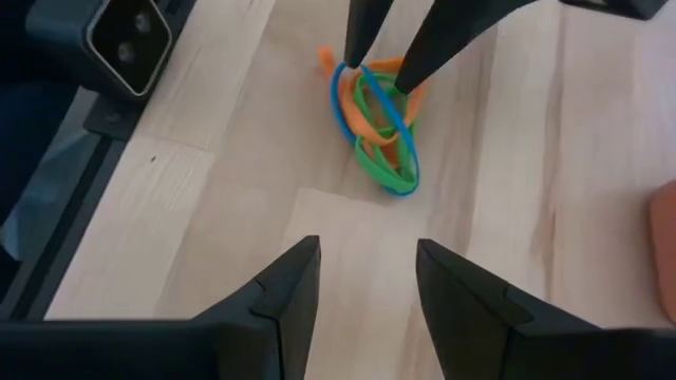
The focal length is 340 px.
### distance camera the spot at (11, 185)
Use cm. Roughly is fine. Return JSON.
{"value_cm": 17}

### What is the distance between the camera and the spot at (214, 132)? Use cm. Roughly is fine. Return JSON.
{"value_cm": 18}

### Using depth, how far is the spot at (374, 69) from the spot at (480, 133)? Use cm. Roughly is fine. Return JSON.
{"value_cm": 7}

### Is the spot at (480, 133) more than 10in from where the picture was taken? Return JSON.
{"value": false}

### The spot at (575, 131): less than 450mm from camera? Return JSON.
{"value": true}

